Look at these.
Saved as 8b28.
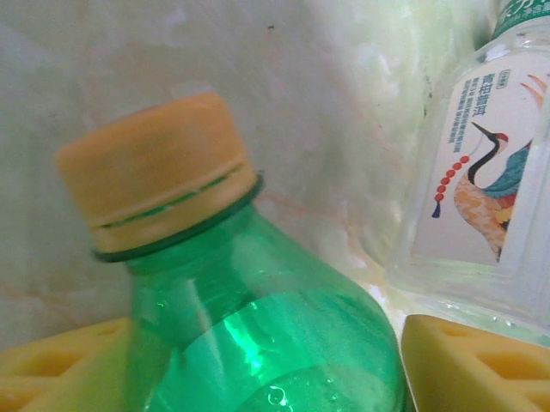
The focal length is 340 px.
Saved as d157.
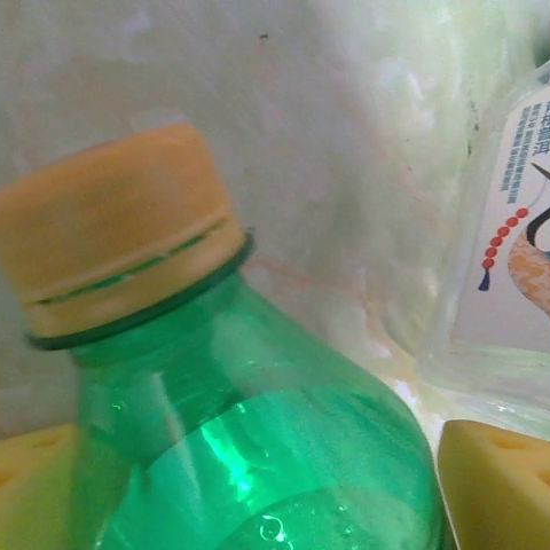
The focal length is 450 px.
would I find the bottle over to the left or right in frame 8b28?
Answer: Right.
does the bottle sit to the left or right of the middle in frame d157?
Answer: Right.
